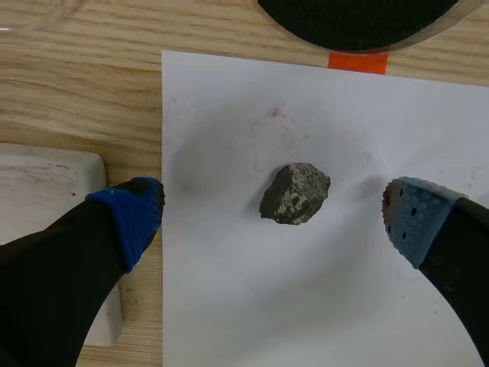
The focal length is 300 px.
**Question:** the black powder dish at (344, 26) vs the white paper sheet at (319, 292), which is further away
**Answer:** The white paper sheet is more distant.

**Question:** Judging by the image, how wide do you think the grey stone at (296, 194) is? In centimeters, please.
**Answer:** 1.9 cm, roughly.

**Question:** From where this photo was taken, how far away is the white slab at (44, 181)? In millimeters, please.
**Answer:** Looks like 111 mm.

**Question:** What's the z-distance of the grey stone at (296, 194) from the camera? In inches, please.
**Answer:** 4.0 in, roughly.

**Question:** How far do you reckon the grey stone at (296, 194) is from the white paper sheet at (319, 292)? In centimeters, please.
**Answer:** My estimate is 6.9 cm.

